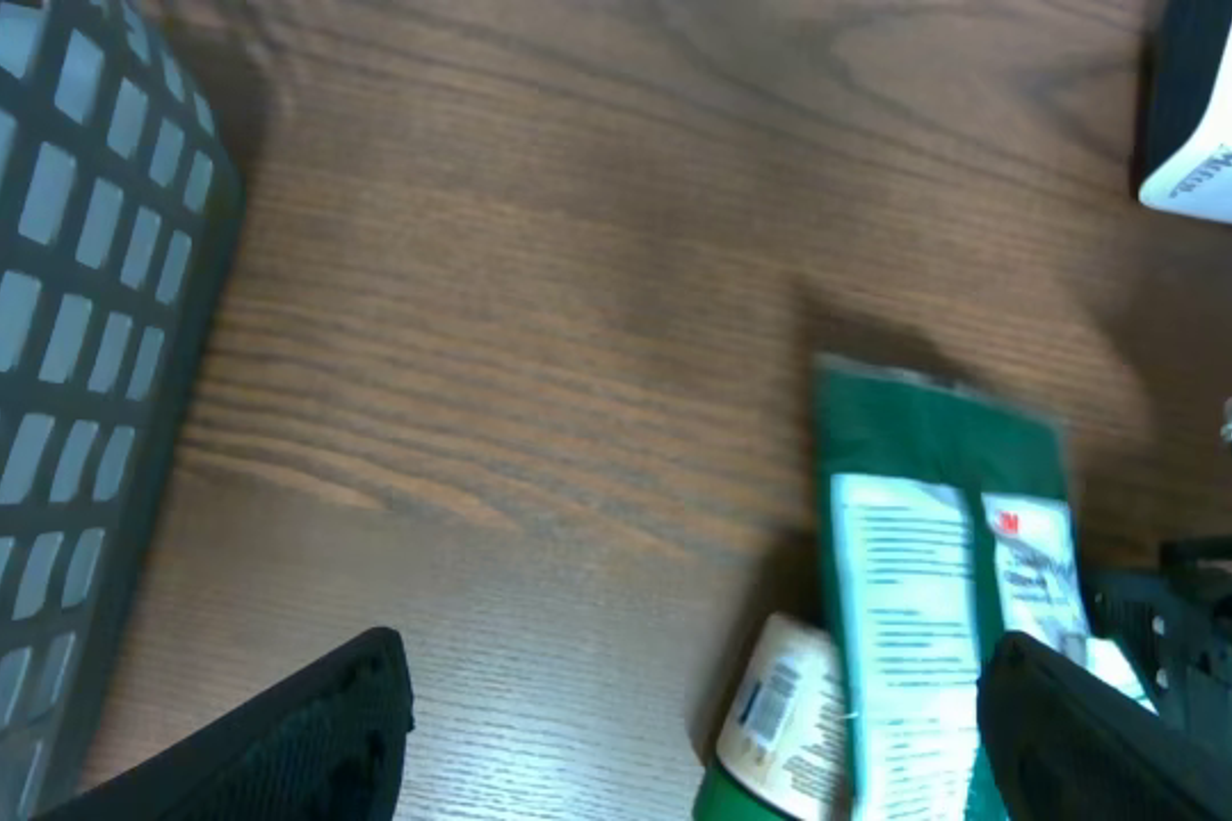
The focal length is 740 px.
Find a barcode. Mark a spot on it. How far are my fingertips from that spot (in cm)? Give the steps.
Where the fingertips would meet: at (682, 673), depth ≈ 9.5 cm
Barcode: at (779, 692), depth ≈ 26.2 cm
Forward = object depth − fingertip depth = 26.2 − 9.5 = 16.7 cm
Right of the fingertips ≈ 3.2 cm
Down from the fingertips ≈ 6.6 cm
Distance = √(forward² + right² + down²) = √(16.7² + 3.2² + 6.6²) = 18.2 cm
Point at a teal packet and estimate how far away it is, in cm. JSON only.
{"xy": [941, 464], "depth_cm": 24.8}
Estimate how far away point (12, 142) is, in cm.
18.6
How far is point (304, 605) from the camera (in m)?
0.30
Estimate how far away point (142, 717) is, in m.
0.29
